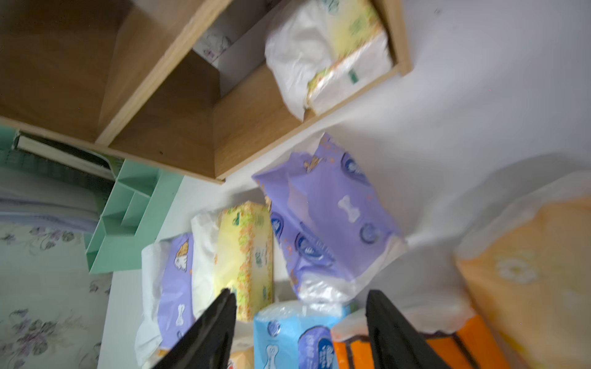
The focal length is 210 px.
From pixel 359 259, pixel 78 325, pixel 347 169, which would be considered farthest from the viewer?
pixel 78 325

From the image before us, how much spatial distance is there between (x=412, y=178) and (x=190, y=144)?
12.31 inches

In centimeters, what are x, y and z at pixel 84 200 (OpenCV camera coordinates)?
(-45.1, 3.4, 44.1)

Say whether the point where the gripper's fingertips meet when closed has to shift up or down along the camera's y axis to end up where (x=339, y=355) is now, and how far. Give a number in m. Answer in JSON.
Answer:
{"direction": "down", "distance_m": 0.063}

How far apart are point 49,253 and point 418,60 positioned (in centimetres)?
84.8

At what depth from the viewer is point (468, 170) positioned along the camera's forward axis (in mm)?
179

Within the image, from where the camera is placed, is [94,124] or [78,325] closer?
[94,124]

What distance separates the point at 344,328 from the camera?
15.3cm

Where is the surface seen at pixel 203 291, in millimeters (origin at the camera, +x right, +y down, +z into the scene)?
(-110, 119, 246)

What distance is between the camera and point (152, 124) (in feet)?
0.95

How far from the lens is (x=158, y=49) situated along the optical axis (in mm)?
178

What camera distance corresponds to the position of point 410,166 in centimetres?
20.4

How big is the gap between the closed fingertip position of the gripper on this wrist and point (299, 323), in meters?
0.13

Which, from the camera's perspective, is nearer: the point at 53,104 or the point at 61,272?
the point at 53,104

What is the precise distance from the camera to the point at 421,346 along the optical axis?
0.211 ft

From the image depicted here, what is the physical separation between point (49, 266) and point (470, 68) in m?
0.88

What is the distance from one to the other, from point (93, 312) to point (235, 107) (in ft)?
2.12

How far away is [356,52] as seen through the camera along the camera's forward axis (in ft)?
0.61

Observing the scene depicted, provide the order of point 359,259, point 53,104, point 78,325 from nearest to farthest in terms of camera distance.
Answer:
point 359,259
point 53,104
point 78,325

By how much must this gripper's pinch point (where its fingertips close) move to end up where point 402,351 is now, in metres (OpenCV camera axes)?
(0.033, -0.001, -0.029)

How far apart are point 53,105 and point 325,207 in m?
0.29

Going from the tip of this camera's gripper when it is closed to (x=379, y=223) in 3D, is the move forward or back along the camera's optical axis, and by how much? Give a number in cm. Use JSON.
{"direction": "forward", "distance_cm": 6.6}

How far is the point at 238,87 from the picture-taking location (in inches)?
14.32

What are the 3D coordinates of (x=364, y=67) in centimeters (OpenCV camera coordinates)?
(6.5, -10.3, 19.6)

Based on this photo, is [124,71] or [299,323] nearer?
[299,323]

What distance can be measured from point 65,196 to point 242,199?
1.304ft

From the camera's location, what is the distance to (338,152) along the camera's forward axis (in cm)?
19.4
